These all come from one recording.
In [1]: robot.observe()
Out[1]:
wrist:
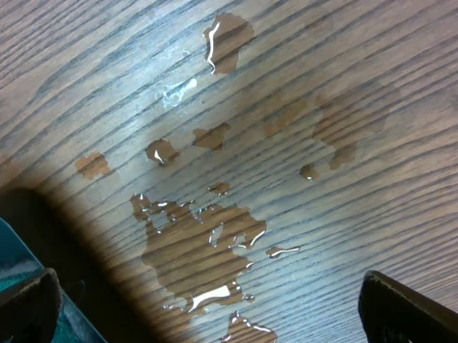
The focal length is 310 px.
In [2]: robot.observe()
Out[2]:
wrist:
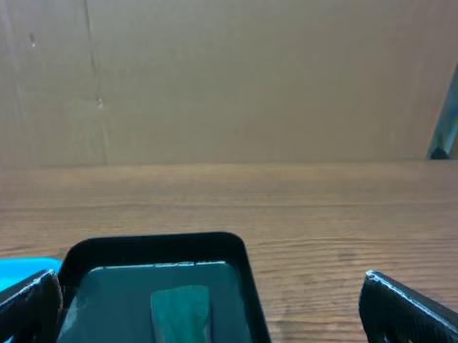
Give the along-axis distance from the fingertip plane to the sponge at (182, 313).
123 millimetres.
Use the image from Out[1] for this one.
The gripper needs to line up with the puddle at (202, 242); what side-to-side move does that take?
4 millimetres left.
